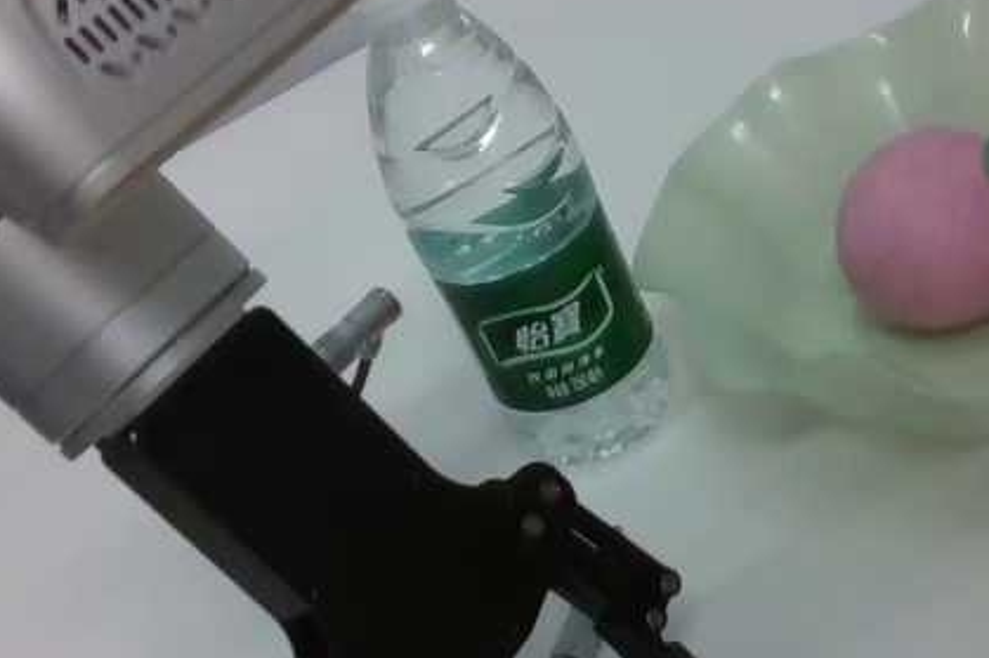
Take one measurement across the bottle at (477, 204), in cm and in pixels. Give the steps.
Real size ~ 5.6 cm
Edges: (412, 237), (579, 154)
Apparent size = sqrt((579 - 412)**2 + (237 - 154)**2) = 186 px
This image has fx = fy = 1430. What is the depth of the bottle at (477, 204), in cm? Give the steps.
Distance from the camera = focal length * real size / apparent size = 1430 * 5.6 / 186 = 43.1 cm
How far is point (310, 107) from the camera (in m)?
0.808
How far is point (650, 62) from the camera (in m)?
0.702
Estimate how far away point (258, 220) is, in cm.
71.6
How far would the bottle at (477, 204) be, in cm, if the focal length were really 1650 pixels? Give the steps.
Distance from the camera = focal length * real size / apparent size = 1650 * 5.6 / 186 = 49.7 cm
